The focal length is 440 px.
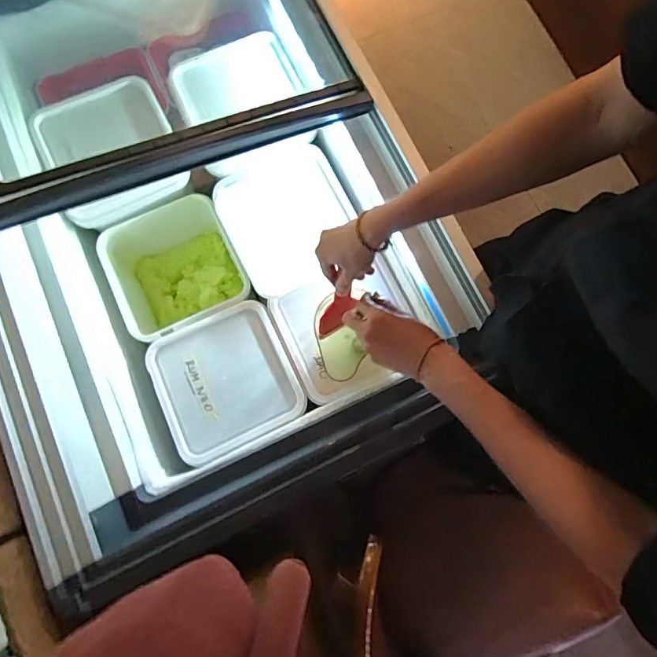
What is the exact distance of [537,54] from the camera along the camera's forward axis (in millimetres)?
1622

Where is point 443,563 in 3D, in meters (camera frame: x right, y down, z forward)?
(0.229, 0.466, 0.921)

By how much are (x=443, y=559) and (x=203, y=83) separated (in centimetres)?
103.1

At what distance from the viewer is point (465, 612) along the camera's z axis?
0.880m

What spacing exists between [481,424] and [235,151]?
48.5 centimetres

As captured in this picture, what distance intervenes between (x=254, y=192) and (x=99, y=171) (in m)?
0.287

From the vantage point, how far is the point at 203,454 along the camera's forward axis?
28.96 inches

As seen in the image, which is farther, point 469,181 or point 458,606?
point 458,606

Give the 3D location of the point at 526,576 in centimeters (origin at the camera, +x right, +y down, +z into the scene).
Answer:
(39.0, 48.6, 91.5)

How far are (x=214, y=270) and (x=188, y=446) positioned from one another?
0.376 meters

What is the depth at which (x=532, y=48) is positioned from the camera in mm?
1618

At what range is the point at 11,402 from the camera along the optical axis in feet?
1.918

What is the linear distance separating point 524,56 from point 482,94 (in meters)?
0.229

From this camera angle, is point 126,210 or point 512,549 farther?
point 512,549

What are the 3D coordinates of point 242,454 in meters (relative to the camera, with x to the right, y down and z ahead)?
(-0.131, 0.188, 0.673)

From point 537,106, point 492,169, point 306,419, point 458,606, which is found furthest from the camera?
point 458,606

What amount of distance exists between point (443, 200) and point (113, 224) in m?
0.636

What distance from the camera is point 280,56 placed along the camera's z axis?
0.798 metres

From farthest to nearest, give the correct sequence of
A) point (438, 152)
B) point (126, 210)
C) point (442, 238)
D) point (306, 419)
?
point (438, 152) > point (126, 210) > point (306, 419) > point (442, 238)

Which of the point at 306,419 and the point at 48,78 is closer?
the point at 306,419

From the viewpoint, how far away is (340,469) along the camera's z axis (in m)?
0.573

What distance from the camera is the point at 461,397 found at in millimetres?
426

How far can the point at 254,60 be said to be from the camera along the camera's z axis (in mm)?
792
